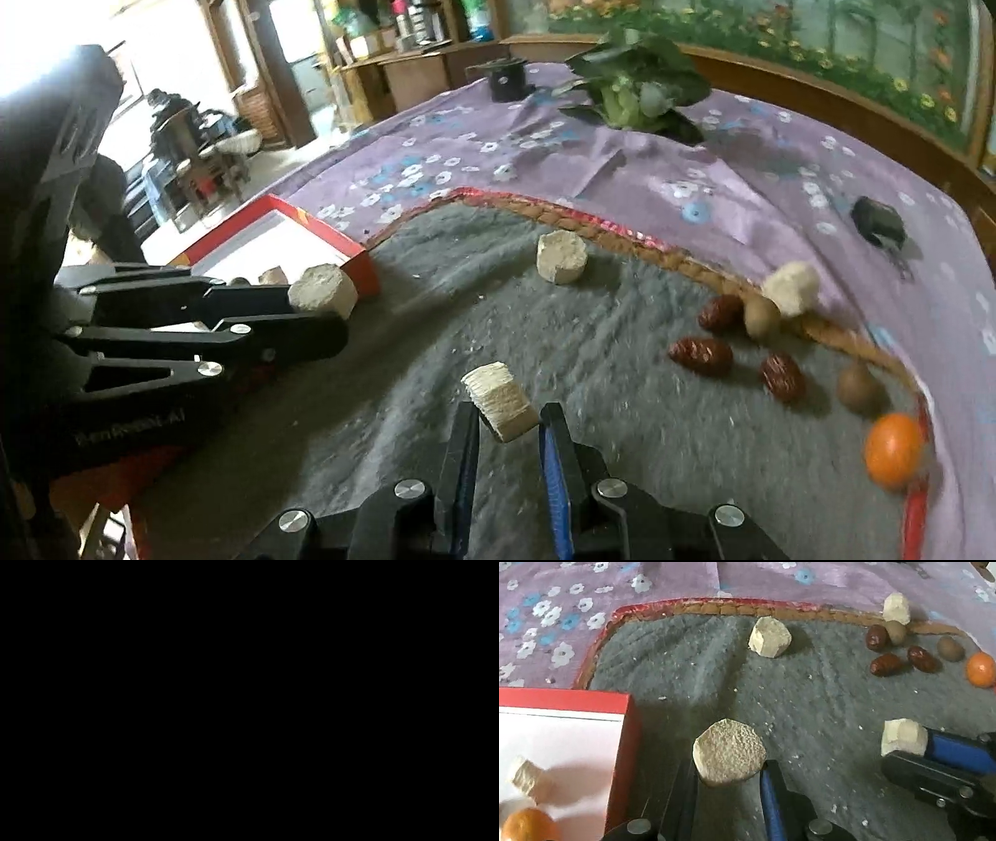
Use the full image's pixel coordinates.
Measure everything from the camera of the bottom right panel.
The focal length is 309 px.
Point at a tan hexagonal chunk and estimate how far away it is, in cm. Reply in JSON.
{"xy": [729, 751], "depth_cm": 11.3}
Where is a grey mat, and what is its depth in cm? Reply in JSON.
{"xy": [821, 691], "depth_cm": 22.0}
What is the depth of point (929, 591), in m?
0.325
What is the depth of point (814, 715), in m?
0.209
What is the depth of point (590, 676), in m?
0.218
